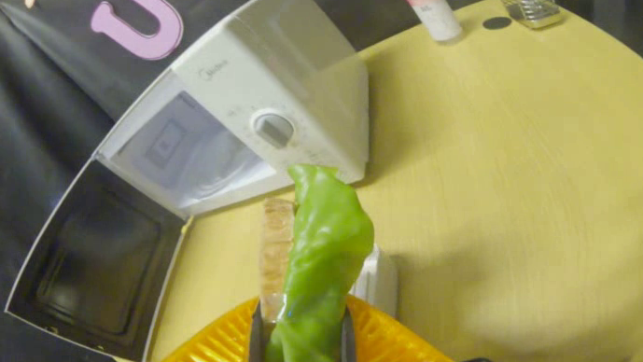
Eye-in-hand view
what is distance of point 212,82 to the camera
[centimetres]
=> 24.9 cm
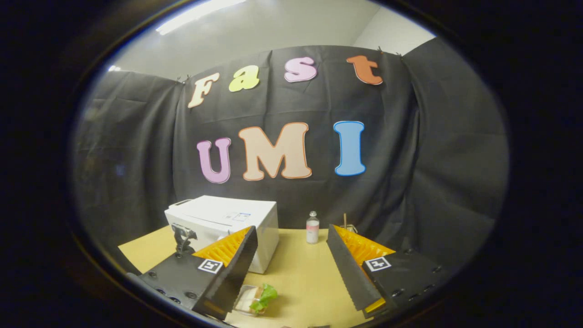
what is distance of point 319,175 to the camera
[centimetres]
=> 70.5 cm
